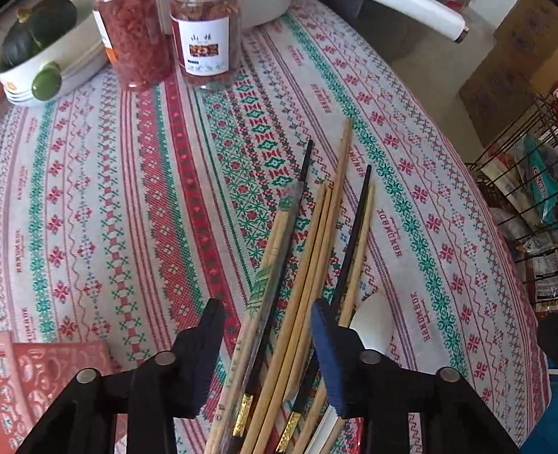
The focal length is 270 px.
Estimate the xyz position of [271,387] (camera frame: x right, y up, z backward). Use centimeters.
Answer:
(-0.4, -10.4, -15.5)

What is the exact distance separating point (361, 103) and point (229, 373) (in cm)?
27.1

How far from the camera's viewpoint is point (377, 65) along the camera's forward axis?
28.3 cm

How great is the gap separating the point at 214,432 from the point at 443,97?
3.751ft

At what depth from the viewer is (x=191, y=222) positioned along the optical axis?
0.630ft

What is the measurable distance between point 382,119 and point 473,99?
34.93 inches

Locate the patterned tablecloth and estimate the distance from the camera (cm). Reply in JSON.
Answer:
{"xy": [122, 204], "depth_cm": 18.9}

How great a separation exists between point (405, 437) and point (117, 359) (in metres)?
0.184

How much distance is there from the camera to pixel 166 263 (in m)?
0.180

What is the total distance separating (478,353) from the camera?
176 millimetres

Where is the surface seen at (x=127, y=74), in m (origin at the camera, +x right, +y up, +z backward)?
(-0.144, 0.149, -0.203)

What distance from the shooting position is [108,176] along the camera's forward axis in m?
0.194

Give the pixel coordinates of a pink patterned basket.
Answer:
[11, 381]

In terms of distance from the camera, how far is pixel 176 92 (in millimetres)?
231

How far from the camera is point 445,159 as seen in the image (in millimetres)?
244

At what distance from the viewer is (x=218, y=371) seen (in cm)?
16.0

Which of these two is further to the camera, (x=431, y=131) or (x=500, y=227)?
(x=500, y=227)

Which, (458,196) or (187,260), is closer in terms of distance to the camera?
(187,260)

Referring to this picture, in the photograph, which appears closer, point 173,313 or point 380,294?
point 173,313
